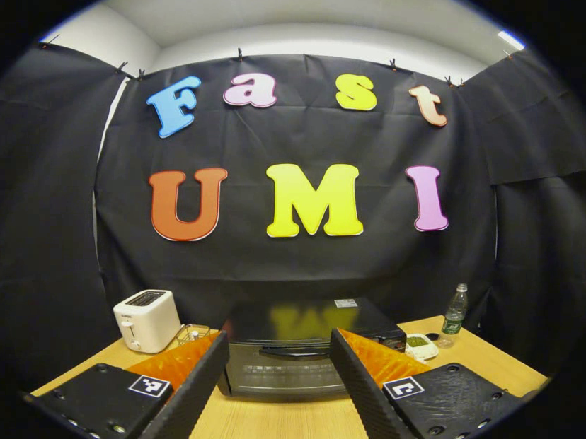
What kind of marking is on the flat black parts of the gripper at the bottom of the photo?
Each one has a square black-and-white marker printed on a white label.
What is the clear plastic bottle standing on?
The bottle is standing on the wooden table.
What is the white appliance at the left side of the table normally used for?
It looks like a toaster, which is normally used for toasting slices of bread.
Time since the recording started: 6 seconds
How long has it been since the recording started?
It has been 6 seconds since the recording started.
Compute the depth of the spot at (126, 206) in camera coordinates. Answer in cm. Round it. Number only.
67
